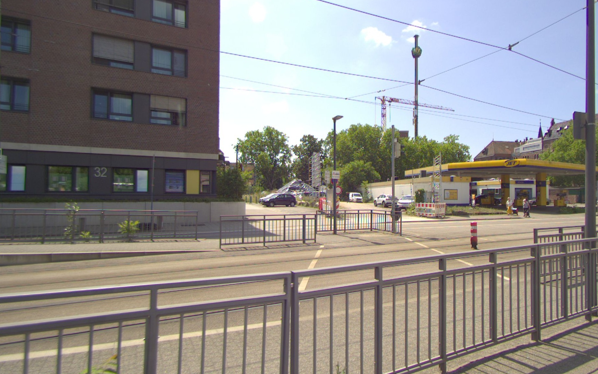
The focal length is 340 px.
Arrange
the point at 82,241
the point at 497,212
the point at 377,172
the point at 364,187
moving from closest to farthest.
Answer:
the point at 82,241
the point at 497,212
the point at 364,187
the point at 377,172

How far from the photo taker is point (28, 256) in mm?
8170

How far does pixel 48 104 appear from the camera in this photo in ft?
59.9

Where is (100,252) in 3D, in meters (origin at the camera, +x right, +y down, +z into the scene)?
(-5.01, 1.58, 8.81)

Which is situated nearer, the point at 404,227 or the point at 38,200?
the point at 404,227

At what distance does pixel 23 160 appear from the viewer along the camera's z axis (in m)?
18.1

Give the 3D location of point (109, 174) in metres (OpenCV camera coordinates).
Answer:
(-10.58, -0.67, 19.52)

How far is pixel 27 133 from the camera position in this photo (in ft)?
58.6

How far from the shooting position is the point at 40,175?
18.2 metres

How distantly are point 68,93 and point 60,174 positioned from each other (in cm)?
412

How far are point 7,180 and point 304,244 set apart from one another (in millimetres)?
16885

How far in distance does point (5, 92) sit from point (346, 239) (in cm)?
1864

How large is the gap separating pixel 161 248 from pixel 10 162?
61.9 ft

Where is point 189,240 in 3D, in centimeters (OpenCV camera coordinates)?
(-348, 163, 1095)

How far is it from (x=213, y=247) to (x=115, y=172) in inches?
505

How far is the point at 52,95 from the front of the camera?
721 inches

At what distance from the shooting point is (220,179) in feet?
86.7

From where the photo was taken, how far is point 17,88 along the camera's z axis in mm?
18188

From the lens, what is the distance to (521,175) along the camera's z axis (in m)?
62.9

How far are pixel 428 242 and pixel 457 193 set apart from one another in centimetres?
3393

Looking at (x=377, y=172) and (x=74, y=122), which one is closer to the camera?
(x=74, y=122)

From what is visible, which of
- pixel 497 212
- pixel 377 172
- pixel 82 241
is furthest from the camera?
pixel 377 172

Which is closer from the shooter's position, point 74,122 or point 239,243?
point 239,243
